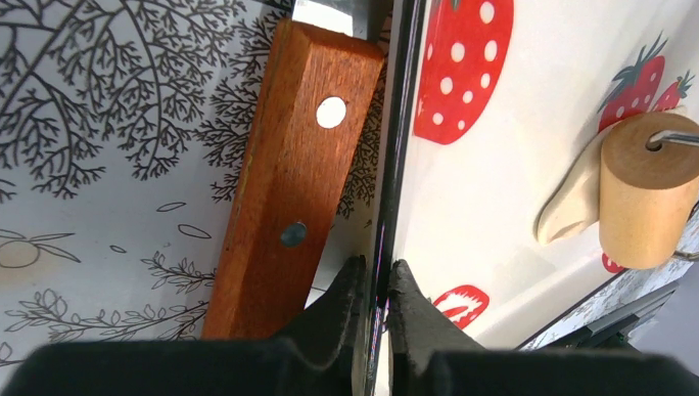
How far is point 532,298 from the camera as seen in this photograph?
27.0 centimetres

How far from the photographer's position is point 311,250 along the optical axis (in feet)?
0.367

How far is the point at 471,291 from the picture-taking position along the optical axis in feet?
0.689

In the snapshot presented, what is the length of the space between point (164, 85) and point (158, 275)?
0.047 meters

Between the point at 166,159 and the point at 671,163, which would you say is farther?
the point at 671,163

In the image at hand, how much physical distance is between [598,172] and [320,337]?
0.181 meters

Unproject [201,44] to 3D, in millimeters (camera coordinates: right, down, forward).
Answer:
(-28, -29, 86)

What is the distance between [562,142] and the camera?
0.180m

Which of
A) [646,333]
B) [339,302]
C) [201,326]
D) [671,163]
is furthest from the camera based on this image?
[646,333]

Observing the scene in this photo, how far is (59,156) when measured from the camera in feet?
0.272

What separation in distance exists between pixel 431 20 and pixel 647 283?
1.873ft

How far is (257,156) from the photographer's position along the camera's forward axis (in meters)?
0.097

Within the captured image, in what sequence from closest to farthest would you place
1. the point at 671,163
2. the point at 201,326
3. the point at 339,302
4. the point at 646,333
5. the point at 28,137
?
the point at 28,137 → the point at 339,302 → the point at 201,326 → the point at 671,163 → the point at 646,333

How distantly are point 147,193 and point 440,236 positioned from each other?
0.106 metres

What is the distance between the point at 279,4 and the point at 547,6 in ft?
0.280

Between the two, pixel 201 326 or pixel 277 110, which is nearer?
pixel 277 110

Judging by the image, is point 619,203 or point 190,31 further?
point 619,203

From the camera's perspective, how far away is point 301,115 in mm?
90

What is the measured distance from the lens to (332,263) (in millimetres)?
143

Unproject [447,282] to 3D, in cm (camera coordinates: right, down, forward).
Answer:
(4.3, 3.7, 19.0)

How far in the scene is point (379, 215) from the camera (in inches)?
4.63

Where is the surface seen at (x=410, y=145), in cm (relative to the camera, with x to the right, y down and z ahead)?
(1.8, -1.5, 12.8)

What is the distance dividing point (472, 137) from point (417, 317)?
0.247ft
